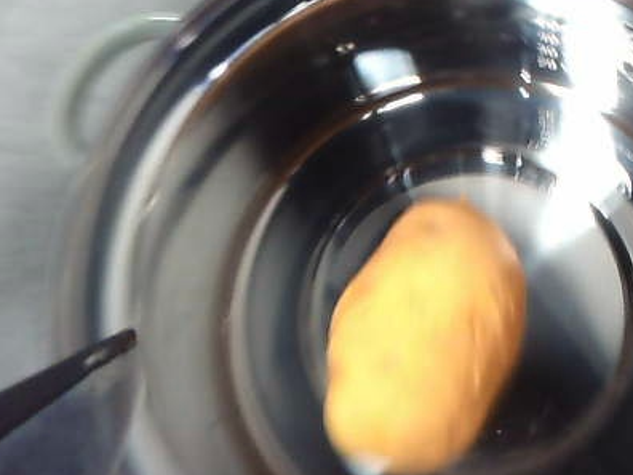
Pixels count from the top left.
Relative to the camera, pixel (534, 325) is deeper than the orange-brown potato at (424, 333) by 5.8 cm.
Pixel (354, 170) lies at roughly 28.9 cm from the camera.
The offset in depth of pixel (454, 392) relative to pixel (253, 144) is -3.8 cm.
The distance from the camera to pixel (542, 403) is 27.4 cm.
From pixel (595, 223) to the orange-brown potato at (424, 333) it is 10.2 cm.
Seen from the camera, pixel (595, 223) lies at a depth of 27.9 cm.
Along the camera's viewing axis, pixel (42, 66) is 44.5 cm out.
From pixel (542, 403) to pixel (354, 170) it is 11.7 cm.
